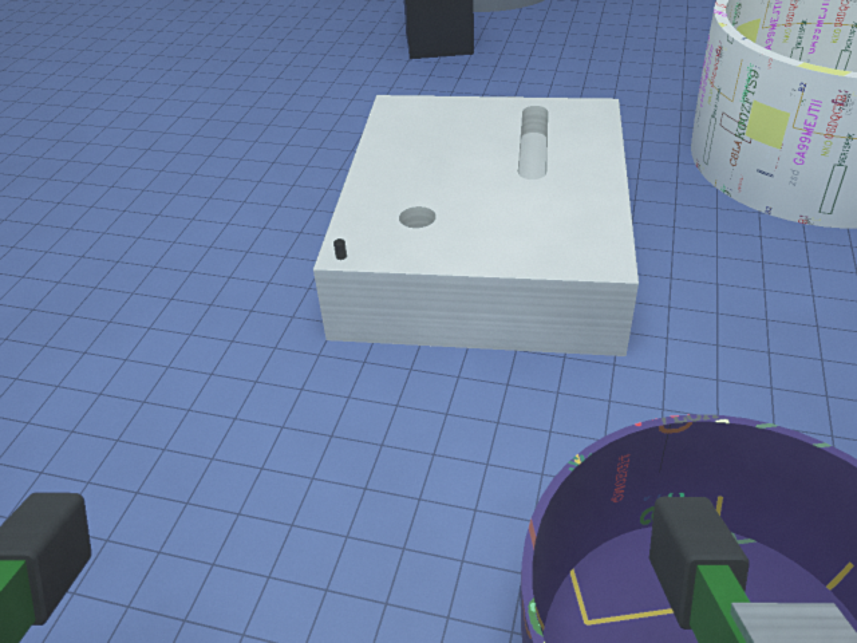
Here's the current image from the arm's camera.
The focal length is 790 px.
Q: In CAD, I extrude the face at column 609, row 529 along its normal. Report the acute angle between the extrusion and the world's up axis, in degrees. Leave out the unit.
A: 76
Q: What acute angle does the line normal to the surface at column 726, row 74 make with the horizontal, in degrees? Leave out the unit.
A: 0
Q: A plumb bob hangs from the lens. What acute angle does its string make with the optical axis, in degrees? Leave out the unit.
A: 47
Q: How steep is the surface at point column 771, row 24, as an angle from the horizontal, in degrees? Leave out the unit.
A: 89
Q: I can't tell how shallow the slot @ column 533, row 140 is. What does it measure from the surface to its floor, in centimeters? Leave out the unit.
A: 1.4
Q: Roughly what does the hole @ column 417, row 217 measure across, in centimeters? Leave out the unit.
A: 1.4
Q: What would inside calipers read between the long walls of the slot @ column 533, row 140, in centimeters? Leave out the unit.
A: 1.2
